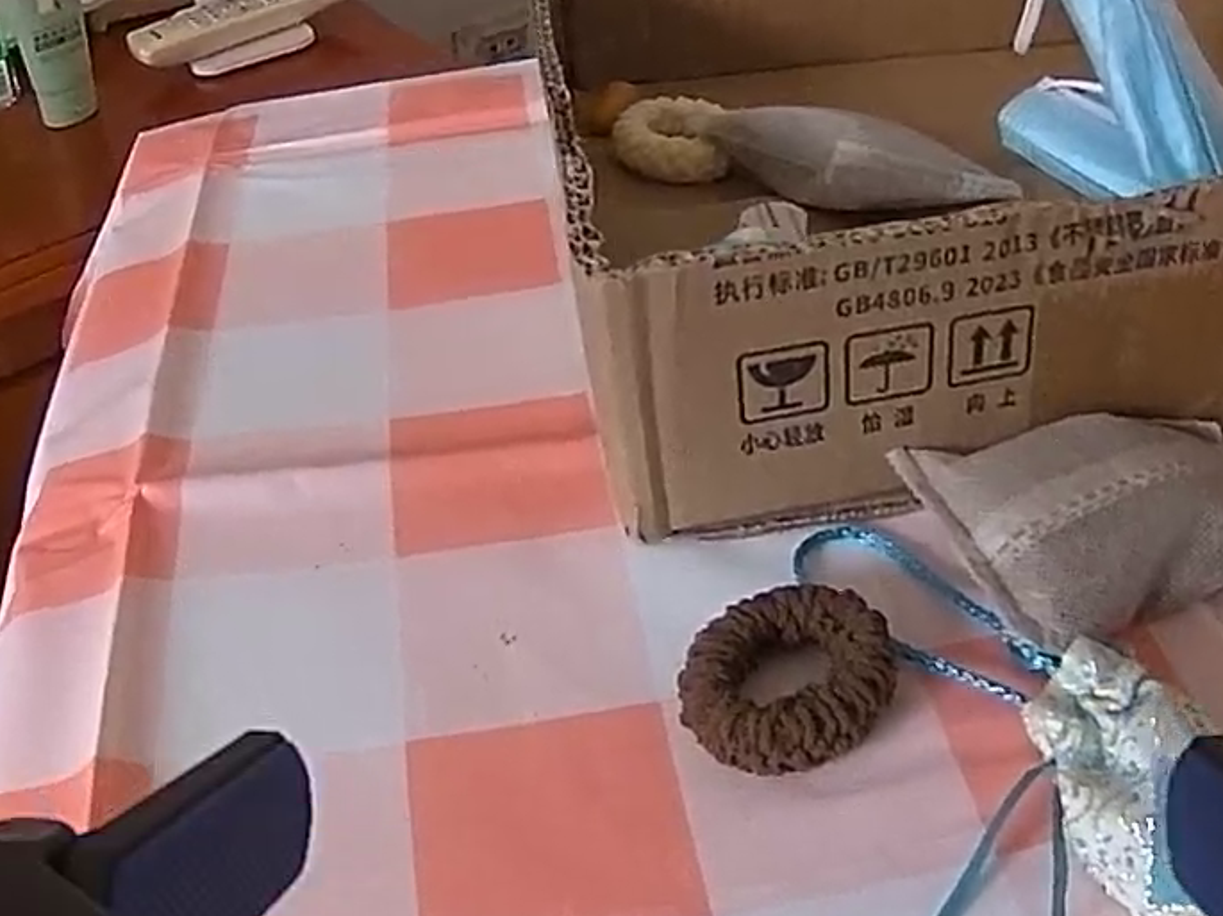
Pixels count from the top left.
Putting the brown scrunchie at column 827, row 718 into the spot the blue face mask at column 1156, row 122 currently occupies means moving it which way in the image, left or right?
A. right B. left
Answer: A. right
If the picture were flipped upside down, would the grey pouch at column 1095, row 525 be above the brown scrunchie at column 827, row 718?
A. yes B. no
Answer: B. no
Hit the grey pouch at column 1095, row 525 sideways toward the farthest side edge of the frame. Which way is that, right or left?
A. right B. left
Answer: B. left
If every pixel's x is replaced by image width minus x, does the grey pouch at column 1095, row 525 then sit to the right or left of the brown scrunchie at column 827, row 718?
A. right B. left
Answer: B. left
Were the photo printed and hung upside down on a wall, which of the brown scrunchie at column 827, row 718 or the grey pouch at column 1095, row 525 would be seen nearer the ceiling?
A. the grey pouch B. the brown scrunchie
Answer: B. the brown scrunchie
